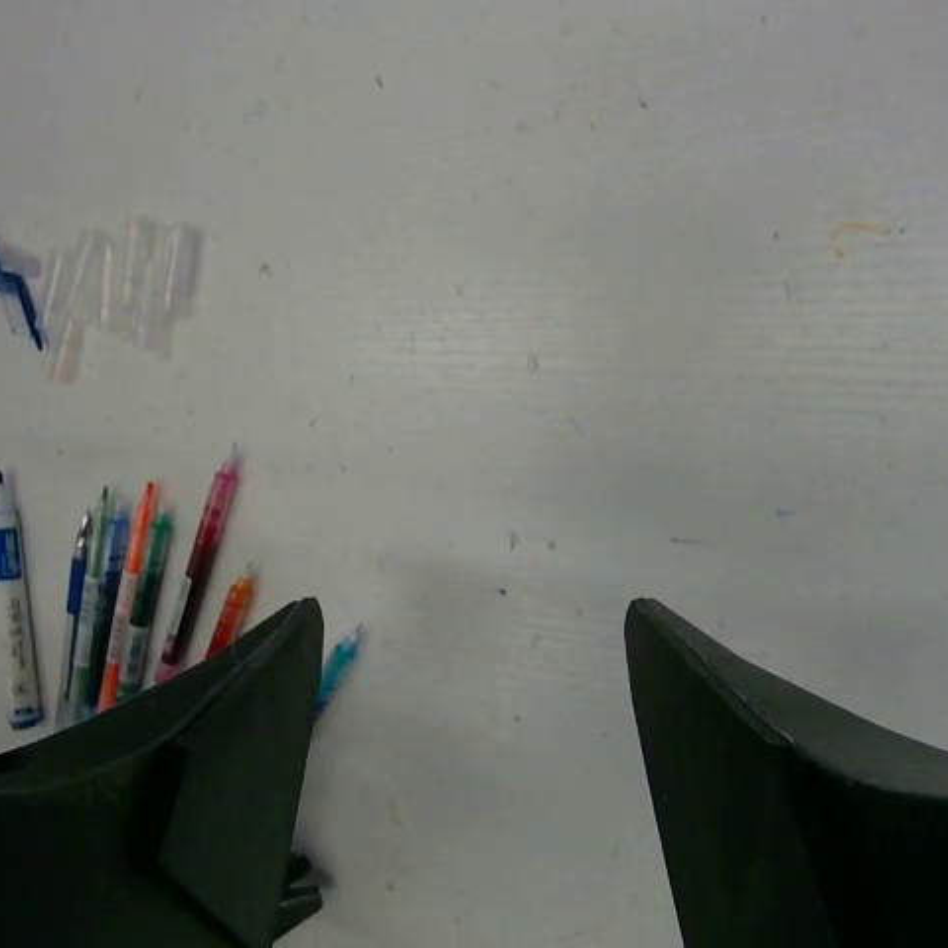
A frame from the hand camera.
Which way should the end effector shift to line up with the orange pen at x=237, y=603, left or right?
I'm going with left.
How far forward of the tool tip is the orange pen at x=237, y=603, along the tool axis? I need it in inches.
Close to 3.9 inches.
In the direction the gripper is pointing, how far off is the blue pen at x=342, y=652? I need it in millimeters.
Looks like 71 millimeters.
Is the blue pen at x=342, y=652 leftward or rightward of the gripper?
Left for the blue pen at x=342, y=652.
